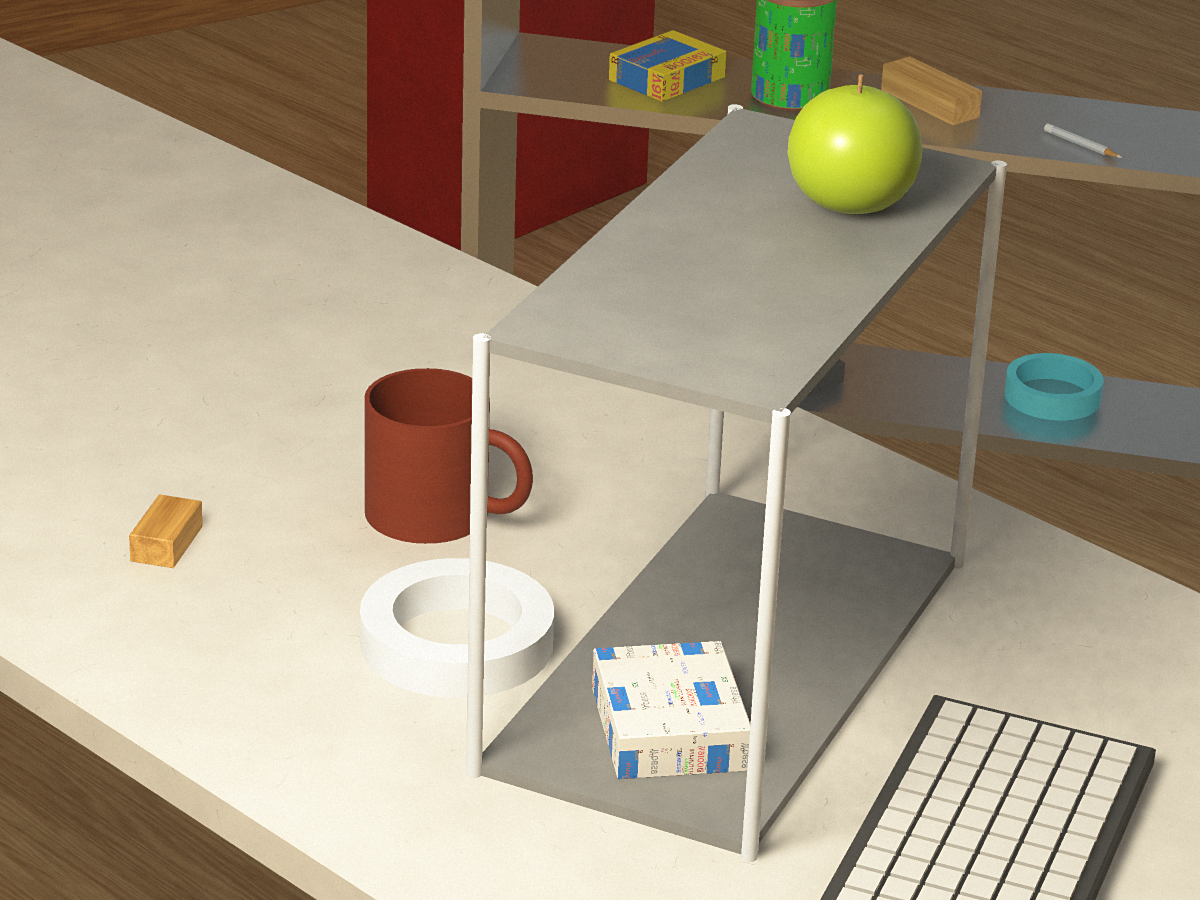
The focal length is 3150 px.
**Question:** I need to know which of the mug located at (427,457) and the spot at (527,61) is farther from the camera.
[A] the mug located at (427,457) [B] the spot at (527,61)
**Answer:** B

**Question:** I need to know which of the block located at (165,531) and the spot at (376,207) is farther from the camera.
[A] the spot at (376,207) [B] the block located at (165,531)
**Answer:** A

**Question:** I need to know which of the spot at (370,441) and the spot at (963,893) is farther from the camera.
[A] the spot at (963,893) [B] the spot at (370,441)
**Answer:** B

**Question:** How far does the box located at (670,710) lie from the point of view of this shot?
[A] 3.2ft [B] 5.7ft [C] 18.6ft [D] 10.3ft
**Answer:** B

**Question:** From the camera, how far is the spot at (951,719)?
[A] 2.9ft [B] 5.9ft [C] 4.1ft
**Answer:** B

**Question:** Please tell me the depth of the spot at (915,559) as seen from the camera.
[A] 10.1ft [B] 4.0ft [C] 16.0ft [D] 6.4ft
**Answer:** D

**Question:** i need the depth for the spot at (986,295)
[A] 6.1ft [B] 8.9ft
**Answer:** A

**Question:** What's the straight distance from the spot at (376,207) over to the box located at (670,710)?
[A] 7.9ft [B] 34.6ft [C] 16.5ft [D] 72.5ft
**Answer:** A

